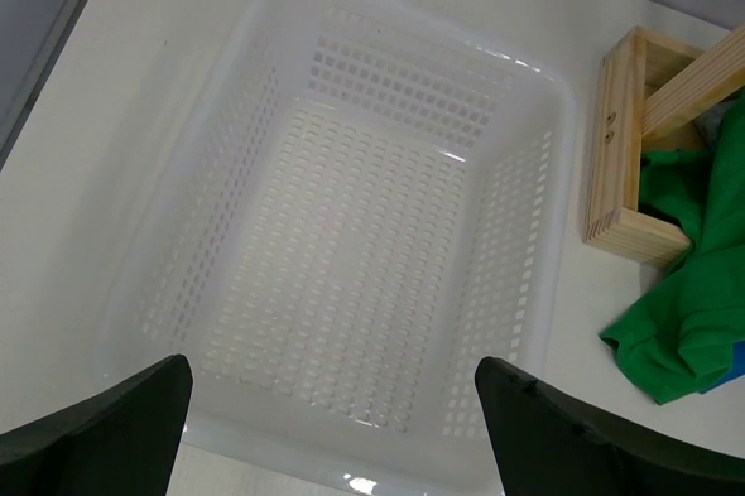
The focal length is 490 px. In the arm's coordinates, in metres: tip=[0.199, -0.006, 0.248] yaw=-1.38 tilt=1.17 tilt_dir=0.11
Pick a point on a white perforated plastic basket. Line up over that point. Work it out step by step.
White perforated plastic basket: at (349, 239)
Spot straight below the gripper: (281, 421)
Error right in the picture ≈ 0.052 m
Error up in the picture ≈ 0.156 m
Picture right, in the arm's axes = (cos(yaw), sin(yaw)) = (cos(-1.38), sin(-1.38)) = (0.190, -0.982)
Picture up, in the arm's axes = (-sin(yaw), cos(yaw)) = (0.982, 0.190)
Move = error right × picture right + error up × picture up = 0.052 × (0.190, -0.982) + 0.156 × (0.982, 0.190) = (0.163, -0.021) m
Target = tip + move = (0.199, -0.006) + (0.163, -0.021) = (0.362, -0.027) m
Distance to move = √(0.163² + (-0.021)²) = 0.164 m
Already lined up (within 0.02 m)? 0.164 ≥ 0.02, so no
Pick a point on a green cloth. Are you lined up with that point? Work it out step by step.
Green cloth: at (672, 341)
Spot straight below the gripper: (281, 421)
Error right in the picture ≈ 0.341 m
Error up in the picture ≈ 0.077 m
Picture right, in the arm's axes = (cos(yaw), sin(yaw)) = (cos(-1.38), sin(-1.38)) = (0.190, -0.982)
Picture up, in the arm's axes = (-sin(yaw), cos(yaw)) = (0.982, 0.190)
Move = error right × picture right + error up × picture up = 0.341 × (0.190, -0.982) + 0.077 × (0.982, 0.190) = (0.140, -0.320) m
Target = tip + move = (0.199, -0.006) + (0.140, -0.320) = (0.339, -0.326) m
Distance to move = √(0.140² + (-0.320)²) = 0.349 m
Lined up (within 0.02 m)? 0.349 ≥ 0.02, so no
